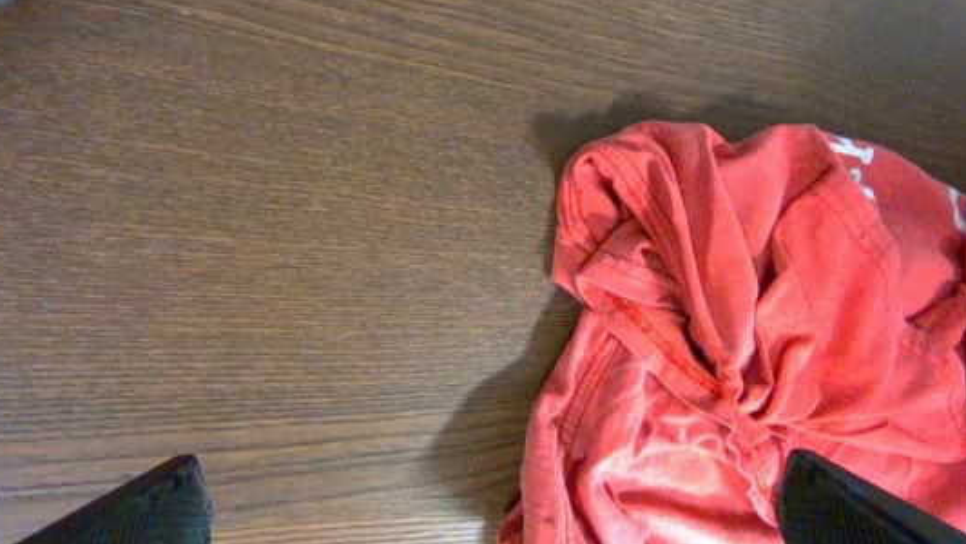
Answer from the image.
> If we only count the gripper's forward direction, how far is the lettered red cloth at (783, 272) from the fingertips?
about 16.0 centimeters
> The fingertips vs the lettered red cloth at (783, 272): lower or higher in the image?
lower
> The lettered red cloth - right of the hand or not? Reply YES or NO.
YES
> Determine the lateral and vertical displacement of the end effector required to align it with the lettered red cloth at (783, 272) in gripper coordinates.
right by 12.6 centimeters, then down by 3.9 centimeters
